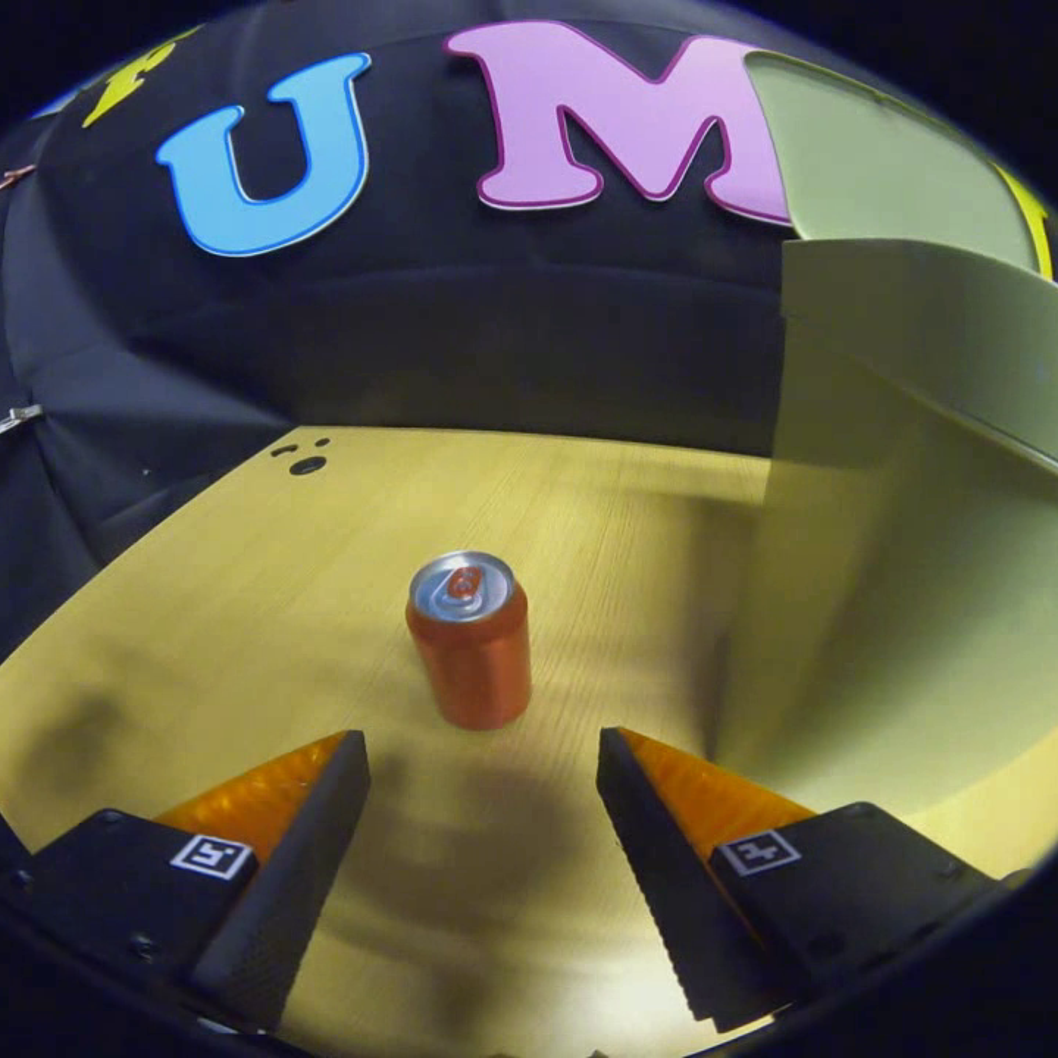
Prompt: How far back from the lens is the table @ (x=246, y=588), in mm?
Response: 425 mm

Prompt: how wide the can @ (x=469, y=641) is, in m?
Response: 0.059 m

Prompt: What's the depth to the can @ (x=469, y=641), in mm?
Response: 227 mm

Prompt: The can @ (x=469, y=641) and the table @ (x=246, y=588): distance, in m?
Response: 0.301 m

